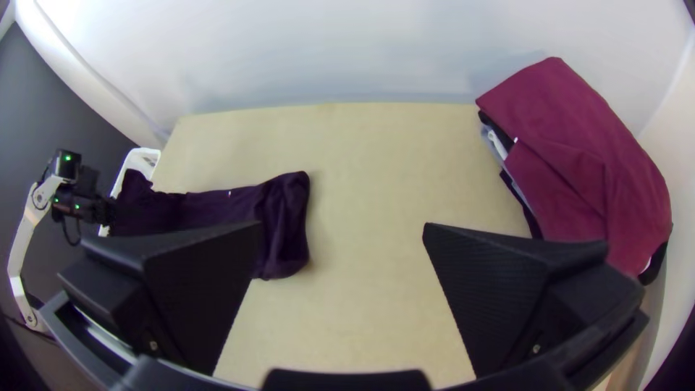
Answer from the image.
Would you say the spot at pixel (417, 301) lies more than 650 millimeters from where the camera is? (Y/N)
N.

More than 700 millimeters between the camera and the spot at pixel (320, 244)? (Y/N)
N.

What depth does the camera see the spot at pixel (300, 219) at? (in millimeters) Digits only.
393

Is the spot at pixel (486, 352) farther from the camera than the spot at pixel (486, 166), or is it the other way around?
spot at pixel (486, 166)

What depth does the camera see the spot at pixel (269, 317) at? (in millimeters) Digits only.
333

